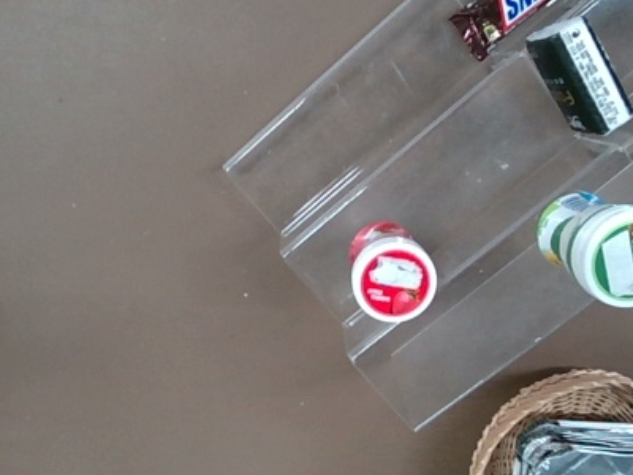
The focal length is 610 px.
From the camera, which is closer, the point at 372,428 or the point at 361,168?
the point at 361,168

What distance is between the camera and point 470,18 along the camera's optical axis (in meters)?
0.489

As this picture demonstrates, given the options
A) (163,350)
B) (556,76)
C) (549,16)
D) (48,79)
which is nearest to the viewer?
(556,76)

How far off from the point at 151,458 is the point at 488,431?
1.115 ft

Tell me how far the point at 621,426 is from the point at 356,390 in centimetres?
24.1

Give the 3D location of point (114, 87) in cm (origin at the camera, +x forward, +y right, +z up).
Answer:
(54.0, -17.4, 12.8)

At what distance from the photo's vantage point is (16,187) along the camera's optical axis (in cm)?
55.8

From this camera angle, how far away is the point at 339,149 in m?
0.551

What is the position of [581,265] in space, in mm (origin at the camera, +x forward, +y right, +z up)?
(333, 146, -16)

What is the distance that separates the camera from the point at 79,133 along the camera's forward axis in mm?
548

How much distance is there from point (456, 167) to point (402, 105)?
0.071 metres

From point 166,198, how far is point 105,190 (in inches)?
2.21

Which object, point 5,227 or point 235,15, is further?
point 5,227

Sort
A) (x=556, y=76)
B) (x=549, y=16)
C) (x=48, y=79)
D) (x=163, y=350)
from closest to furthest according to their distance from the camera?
1. (x=556, y=76)
2. (x=549, y=16)
3. (x=48, y=79)
4. (x=163, y=350)

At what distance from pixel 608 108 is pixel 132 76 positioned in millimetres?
378

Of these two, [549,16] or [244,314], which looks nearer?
[549,16]

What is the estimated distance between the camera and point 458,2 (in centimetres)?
52.6

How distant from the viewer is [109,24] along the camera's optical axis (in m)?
0.531

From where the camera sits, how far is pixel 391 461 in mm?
609

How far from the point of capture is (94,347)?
58.7 cm

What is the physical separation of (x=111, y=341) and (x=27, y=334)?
82 millimetres

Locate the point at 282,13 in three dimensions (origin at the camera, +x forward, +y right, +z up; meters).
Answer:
(0.528, -0.028, 0.186)

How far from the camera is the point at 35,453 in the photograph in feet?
2.003
